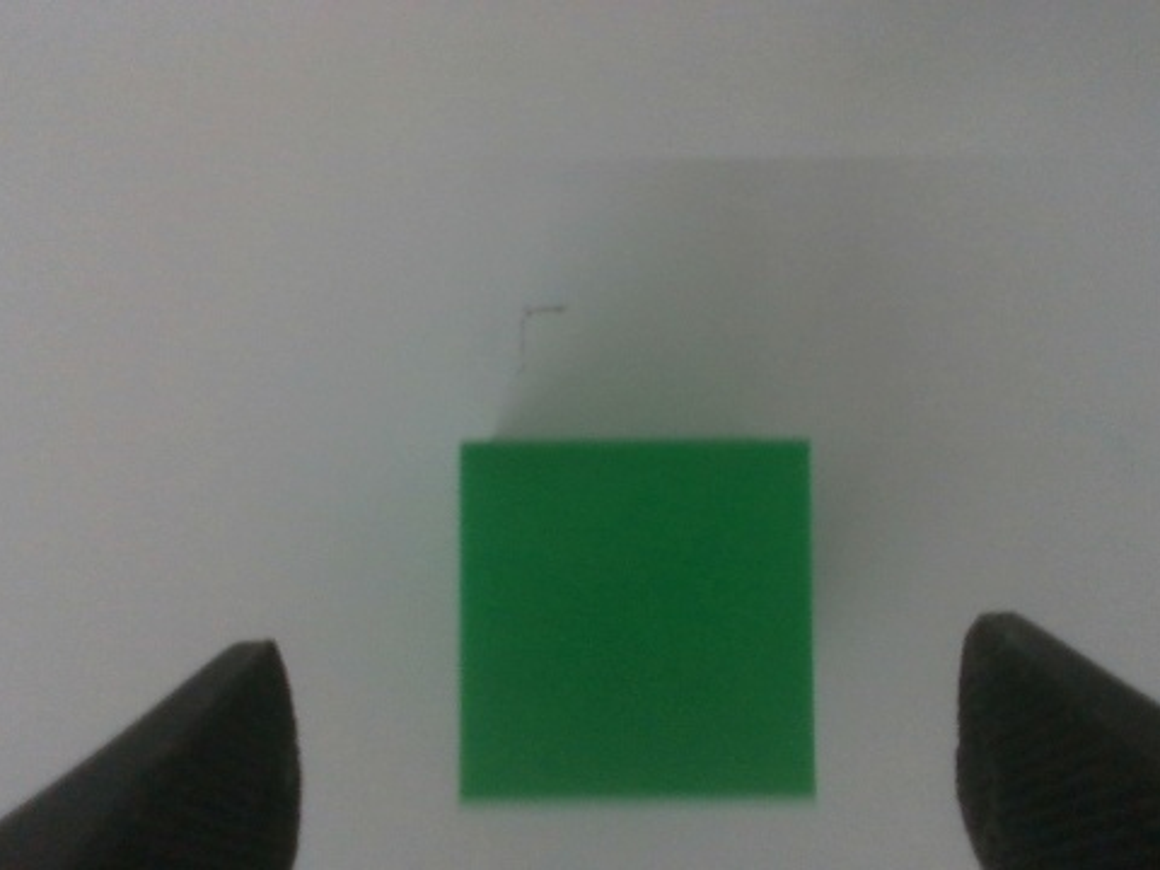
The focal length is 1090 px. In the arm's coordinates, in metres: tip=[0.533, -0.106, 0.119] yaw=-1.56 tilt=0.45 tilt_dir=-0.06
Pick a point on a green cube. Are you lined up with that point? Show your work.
Green cube: pixel (634, 540)
Spot straight below the gripper: (632, 668)
Gap right in the picture: about 0.000 m
Gap up in the picture: about 0.017 m
Picture right, in the arm's axes = (cos(yaw), sin(yaw)) = (cos(-1.56), sin(-1.56)) = (0.011, -1.000)
Picture up, in the arm's axes = (-sin(yaw), cos(yaw)) = (1.000, 0.011)
Move = gap right * picture right + gap up * picture up = 0.000 * (0.011, -1.000) + 0.017 * (1.000, 0.011) = (0.017, 0.000) m
Target = tip + move = (0.533, -0.106) + (0.017, 0.000) = (0.550, -0.106) m
Distance to move = sqrt(0.017^2 + 0.000^2) = 0.017 m
Lined up (within 0.02 m)? 0.017 < 0.02, so yes
